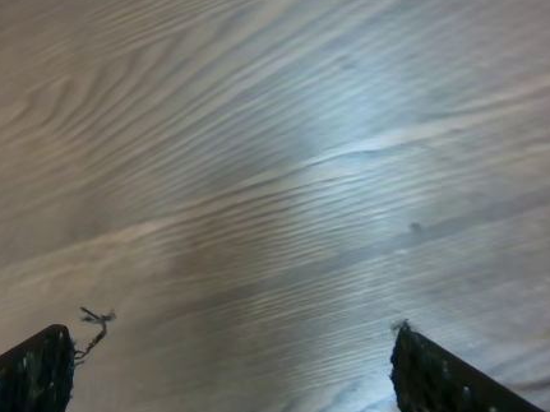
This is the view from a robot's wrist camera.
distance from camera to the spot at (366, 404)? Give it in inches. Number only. 12
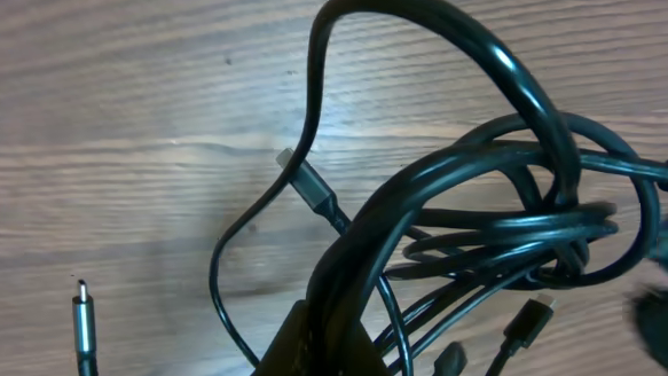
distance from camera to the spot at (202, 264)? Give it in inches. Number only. 11
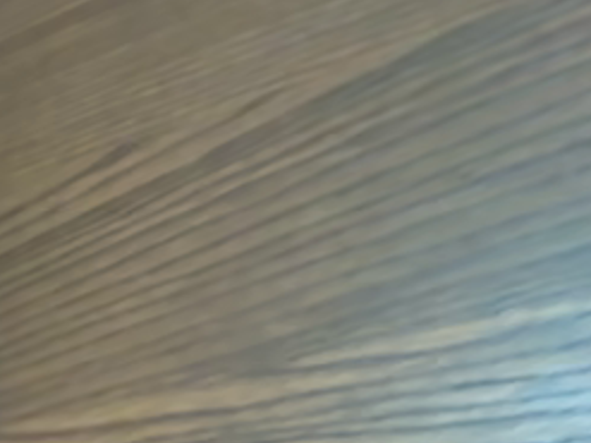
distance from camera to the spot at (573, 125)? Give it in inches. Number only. 11
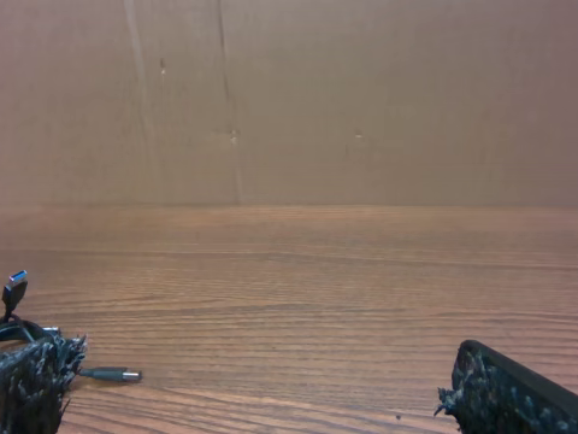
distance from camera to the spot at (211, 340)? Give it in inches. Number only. 14
